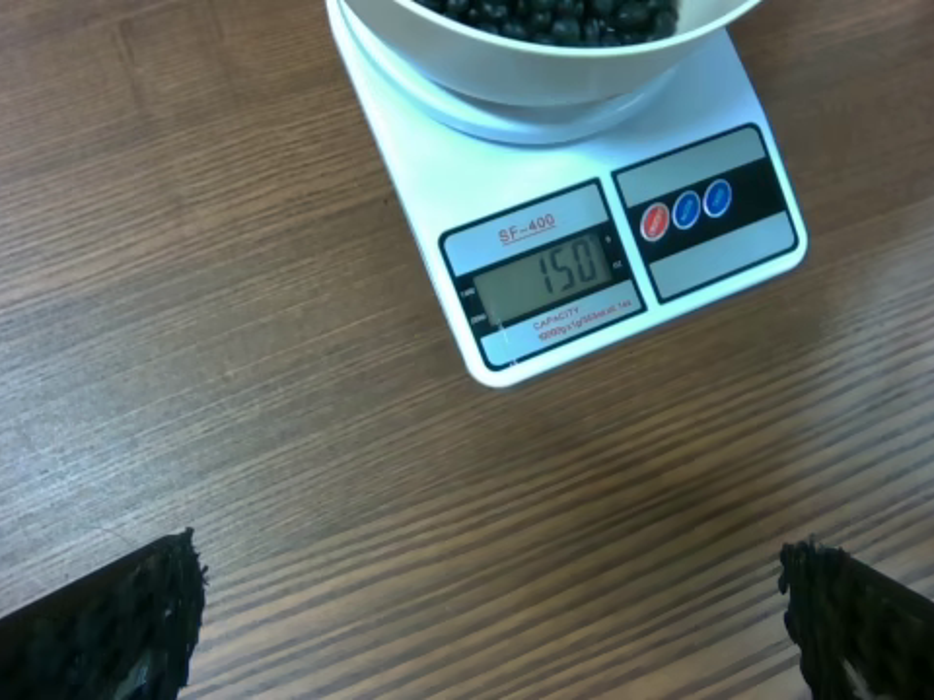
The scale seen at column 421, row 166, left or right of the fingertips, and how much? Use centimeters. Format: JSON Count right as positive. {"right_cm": -3.2}
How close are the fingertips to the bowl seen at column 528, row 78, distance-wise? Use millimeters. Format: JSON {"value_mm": 138}
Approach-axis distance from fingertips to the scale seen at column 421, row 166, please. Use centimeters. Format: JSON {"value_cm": 17.0}
